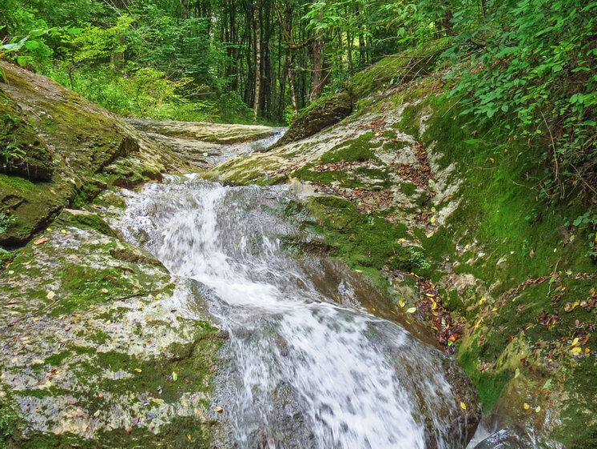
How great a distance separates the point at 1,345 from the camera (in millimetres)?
4591

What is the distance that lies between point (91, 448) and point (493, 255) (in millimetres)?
5092

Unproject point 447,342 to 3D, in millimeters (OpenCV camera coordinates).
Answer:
(1785, 1428, 6651)

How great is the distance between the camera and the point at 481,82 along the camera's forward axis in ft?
21.0

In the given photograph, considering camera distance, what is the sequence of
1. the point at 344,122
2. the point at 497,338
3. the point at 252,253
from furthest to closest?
the point at 344,122
the point at 252,253
the point at 497,338

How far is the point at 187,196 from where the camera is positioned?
849cm

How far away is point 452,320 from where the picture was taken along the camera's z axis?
6.85 meters

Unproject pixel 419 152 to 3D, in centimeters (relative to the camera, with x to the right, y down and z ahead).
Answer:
(195, -116, 898)

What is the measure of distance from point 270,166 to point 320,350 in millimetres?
4960

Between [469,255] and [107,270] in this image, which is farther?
[469,255]

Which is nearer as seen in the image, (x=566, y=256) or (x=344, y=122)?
(x=566, y=256)

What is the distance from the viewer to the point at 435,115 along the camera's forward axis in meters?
9.10

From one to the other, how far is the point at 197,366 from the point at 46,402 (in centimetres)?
129

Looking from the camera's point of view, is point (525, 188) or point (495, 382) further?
point (525, 188)

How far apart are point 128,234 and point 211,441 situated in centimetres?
366

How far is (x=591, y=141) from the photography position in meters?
5.92

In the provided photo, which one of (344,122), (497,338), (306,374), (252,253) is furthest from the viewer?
(344,122)

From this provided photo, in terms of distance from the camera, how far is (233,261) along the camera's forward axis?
7361mm

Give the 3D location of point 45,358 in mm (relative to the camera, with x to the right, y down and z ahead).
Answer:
(-2160, 1138, 4552)

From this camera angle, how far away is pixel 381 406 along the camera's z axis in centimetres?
518

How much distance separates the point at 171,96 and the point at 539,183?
490 inches

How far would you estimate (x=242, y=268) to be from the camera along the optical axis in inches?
284

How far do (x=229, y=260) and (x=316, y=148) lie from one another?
342cm
